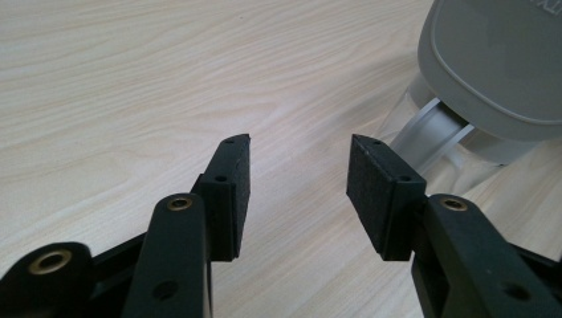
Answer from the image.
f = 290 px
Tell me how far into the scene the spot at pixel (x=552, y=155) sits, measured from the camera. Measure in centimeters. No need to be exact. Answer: 27 cm
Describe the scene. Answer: A black two-fingered gripper is open above a pale wood-grain surface. At the upper right is a clear container with a grey top, partly cut off by the edge of the photo. The rest of the surface in view is bare.
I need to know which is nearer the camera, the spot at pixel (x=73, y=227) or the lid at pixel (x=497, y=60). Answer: The lid at pixel (x=497, y=60)
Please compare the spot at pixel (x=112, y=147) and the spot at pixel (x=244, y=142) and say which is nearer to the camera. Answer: The spot at pixel (x=244, y=142)
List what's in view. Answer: A black two-fingered gripper, a clear container with a grey top, and a pale wood-grain surface.
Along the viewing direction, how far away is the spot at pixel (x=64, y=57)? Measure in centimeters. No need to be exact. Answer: 23 cm
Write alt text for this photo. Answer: An open black gripper over a light wood-grain surface, beside a clear container with a grey top.
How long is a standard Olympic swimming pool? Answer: 50 metres
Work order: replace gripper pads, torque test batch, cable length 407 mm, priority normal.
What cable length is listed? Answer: 407 mm
